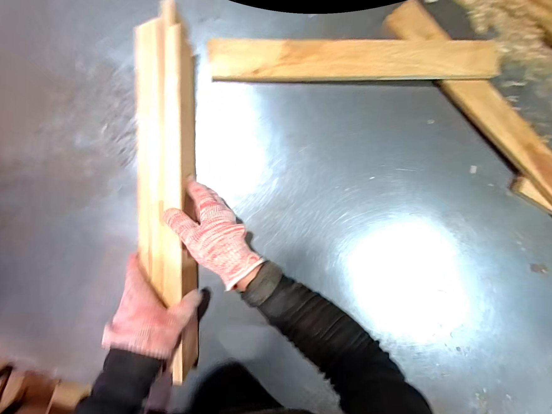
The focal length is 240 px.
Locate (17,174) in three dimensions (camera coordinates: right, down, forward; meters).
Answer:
(-0.390, -0.049, 0.366)

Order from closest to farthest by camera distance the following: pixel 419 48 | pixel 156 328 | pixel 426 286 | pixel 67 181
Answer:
pixel 156 328 → pixel 67 181 → pixel 419 48 → pixel 426 286

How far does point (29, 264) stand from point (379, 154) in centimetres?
60.6

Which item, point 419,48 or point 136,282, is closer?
point 136,282

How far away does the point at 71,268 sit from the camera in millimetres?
389

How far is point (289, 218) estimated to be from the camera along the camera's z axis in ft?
1.411

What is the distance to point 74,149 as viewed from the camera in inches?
14.60

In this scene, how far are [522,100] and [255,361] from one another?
71.9 centimetres

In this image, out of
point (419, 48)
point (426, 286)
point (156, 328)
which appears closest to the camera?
point (156, 328)

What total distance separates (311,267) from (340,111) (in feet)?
0.910

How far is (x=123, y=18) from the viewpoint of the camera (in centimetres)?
38.4

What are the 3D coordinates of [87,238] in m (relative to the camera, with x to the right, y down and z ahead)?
(-0.302, 0.050, 0.388)

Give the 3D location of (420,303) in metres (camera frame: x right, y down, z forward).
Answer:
(0.278, 0.187, 0.468)

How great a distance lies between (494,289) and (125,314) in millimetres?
659

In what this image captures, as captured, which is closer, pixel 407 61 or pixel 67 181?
pixel 67 181

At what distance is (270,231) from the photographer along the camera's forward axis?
1.387 feet

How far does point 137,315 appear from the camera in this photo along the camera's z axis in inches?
11.77

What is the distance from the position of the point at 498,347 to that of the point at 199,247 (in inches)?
24.40

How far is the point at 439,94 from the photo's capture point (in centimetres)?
44.5

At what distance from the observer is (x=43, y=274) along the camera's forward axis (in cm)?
38.5

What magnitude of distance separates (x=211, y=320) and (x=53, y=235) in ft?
0.936

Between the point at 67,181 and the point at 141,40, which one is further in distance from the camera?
the point at 67,181

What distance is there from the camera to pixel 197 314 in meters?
0.404
